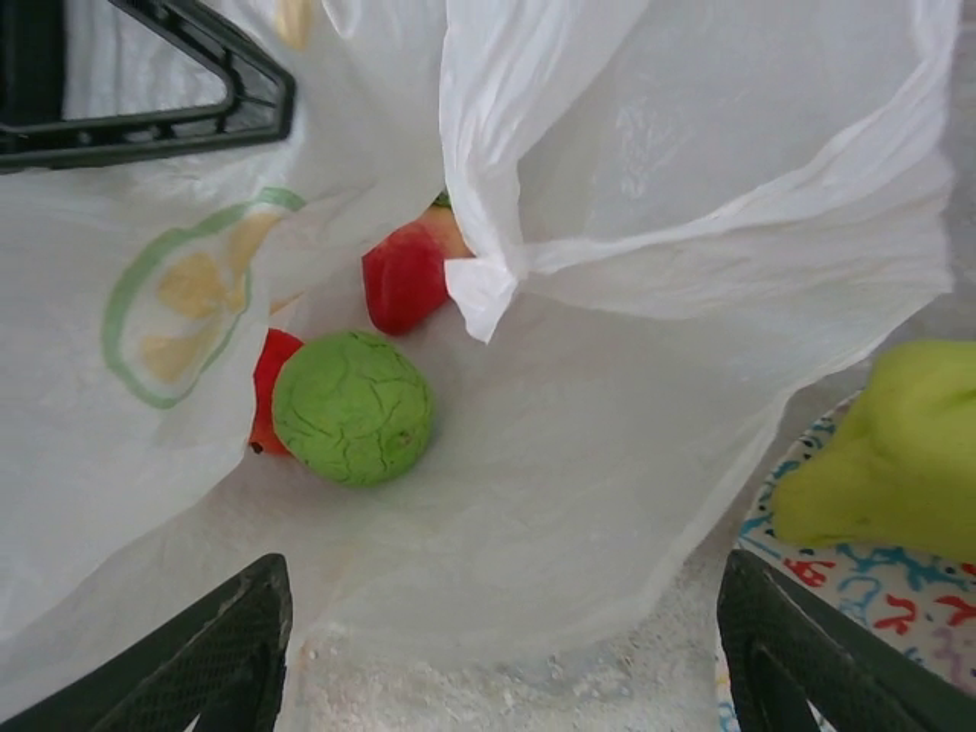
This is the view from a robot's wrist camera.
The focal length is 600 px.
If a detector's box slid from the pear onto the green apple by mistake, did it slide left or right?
left
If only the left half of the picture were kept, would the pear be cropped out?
yes
